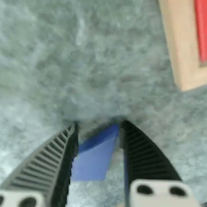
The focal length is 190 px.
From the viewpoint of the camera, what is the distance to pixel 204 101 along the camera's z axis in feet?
0.387

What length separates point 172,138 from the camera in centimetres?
13.5

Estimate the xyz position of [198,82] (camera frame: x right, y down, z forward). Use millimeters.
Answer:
(48, -10, 99)

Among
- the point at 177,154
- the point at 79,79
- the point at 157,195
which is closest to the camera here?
the point at 157,195

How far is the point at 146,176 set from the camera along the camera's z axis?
84mm

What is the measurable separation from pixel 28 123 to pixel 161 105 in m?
0.079

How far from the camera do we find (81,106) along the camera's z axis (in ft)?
0.361

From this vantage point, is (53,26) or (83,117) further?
(83,117)

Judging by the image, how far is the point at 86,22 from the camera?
85 millimetres

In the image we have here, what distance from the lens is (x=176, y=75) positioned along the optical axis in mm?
101

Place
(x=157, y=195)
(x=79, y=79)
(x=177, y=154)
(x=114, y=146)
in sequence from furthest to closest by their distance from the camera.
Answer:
(x=177, y=154), (x=114, y=146), (x=79, y=79), (x=157, y=195)

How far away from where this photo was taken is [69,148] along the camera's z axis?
0.103 metres

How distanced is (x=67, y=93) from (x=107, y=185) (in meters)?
0.096

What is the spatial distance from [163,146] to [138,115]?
37 millimetres

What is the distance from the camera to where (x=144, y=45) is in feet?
0.302

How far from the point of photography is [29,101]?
0.342 feet

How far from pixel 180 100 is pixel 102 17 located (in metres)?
0.066

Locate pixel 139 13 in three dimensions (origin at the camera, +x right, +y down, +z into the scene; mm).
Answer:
(15, -38, 84)

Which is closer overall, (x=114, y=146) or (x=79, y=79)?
(x=79, y=79)

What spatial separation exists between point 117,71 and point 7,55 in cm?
5.3

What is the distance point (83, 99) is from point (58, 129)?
27 mm

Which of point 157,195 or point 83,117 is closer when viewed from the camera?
point 157,195

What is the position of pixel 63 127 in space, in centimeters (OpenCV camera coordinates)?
(-2.5, 1.5, 11.9)
